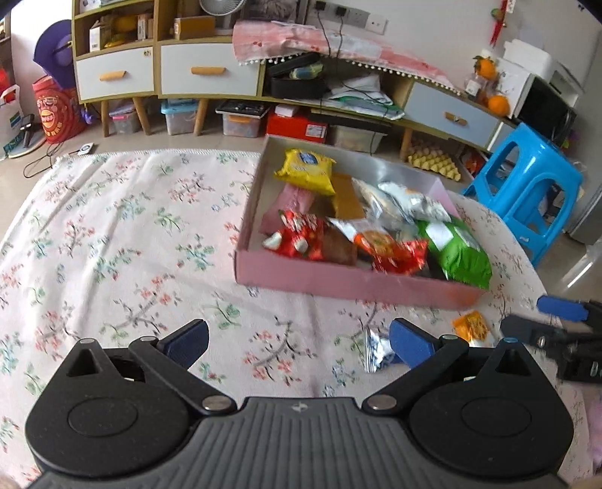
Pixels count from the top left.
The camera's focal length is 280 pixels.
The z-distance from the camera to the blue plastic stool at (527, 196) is 70.5 cm.
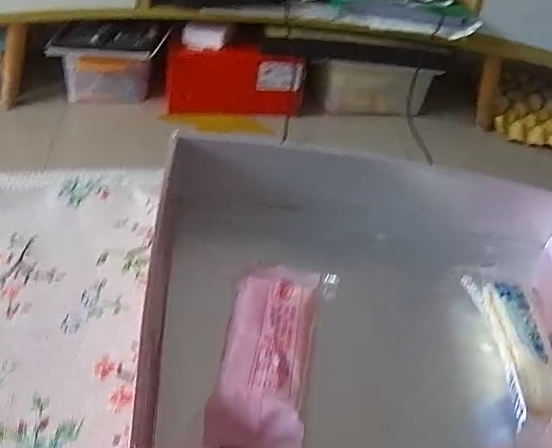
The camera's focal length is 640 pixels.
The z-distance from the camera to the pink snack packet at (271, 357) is 25.0 cm.
